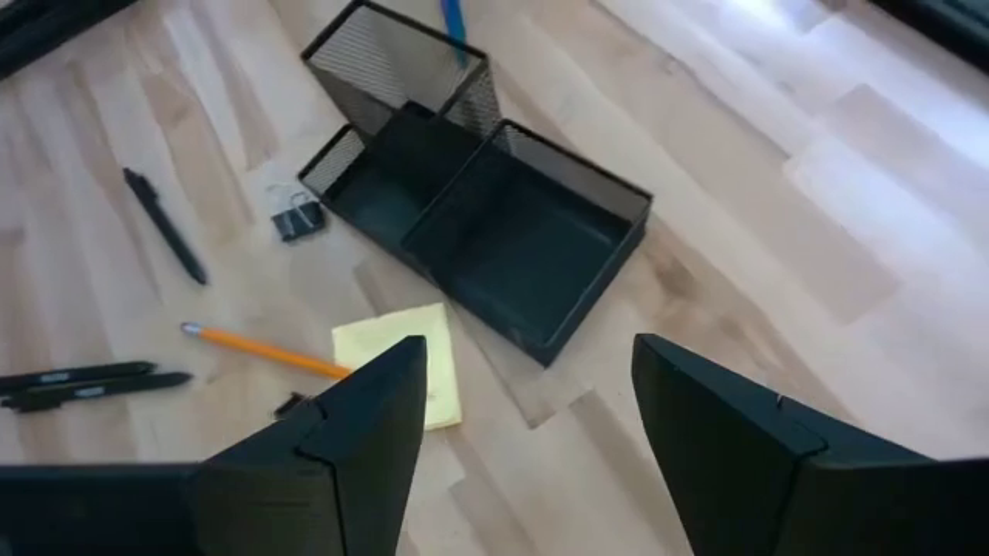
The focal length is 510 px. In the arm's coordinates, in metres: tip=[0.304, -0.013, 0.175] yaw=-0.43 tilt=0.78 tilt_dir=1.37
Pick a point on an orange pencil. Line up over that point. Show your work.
Orange pencil: pixel (210, 334)
Spot straight below the gripper: (586, 436)
Offset right in the picture: about -0.246 m
Offset up in the picture: about 0.069 m
Picture right, in the arm's axes = (cos(yaw), sin(yaw)) = (cos(-0.43), sin(-0.43)) = (0.909, -0.417)
Picture up, in the arm's axes = (-sin(yaw), cos(yaw)) = (0.417, 0.909)
Move = offset right * picture right + offset up * picture up = -0.246 * (0.909, -0.417) + 0.069 * (0.417, 0.909) = (-0.195, 0.165) m
Target = tip + move = (0.304, -0.013) + (-0.195, 0.165) = (0.109, 0.152) m
Length of the move = sqrt((-0.195)^2 + 0.165^2) = 0.255 m
Lined up before moving (within 0.02 m)? 0.255 >= 0.02, so no
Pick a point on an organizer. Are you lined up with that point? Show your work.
Organizer: pixel (510, 221)
Spot straight below the gripper: (586, 436)
Offset right in the picture: about -0.040 m
Offset up in the picture: about 0.137 m
Picture right, in the arm's axes = (cos(yaw), sin(yaw)) = (cos(-0.43), sin(-0.43)) = (0.909, -0.417)
Picture up, in the arm's axes = (-sin(yaw), cos(yaw)) = (0.417, 0.909)
Move = offset right * picture right + offset up * picture up = -0.040 * (0.909, -0.417) + 0.137 * (0.417, 0.909) = (0.021, 0.141) m
Target = tip + move = (0.304, -0.013) + (0.021, 0.141) = (0.325, 0.128) m
Length of the move = sqrt(0.021^2 + 0.141^2) = 0.143 m
Lined up (within 0.02 m)? 0.143 >= 0.02, so no
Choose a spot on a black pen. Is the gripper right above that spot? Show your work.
Black pen: pixel (135, 179)
Spot straight below the gripper: (586, 436)
Offset right in the picture: about -0.348 m
Offset up in the picture: about 0.204 m
Picture right, in the arm's axes = (cos(yaw), sin(yaw)) = (cos(-0.43), sin(-0.43)) = (0.909, -0.417)
Picture up, in the arm's axes = (-sin(yaw), cos(yaw)) = (0.417, 0.909)
Move = offset right * picture right + offset up * picture up = -0.348 * (0.909, -0.417) + 0.204 * (0.417, 0.909) = (-0.231, 0.331) m
Target = tip + move = (0.304, -0.013) + (-0.231, 0.331) = (0.073, 0.318) m
Length of the move = sqrt((-0.231)^2 + 0.331^2) = 0.404 m
Lined up (within 0.02 m)? 0.404 >= 0.02, so no
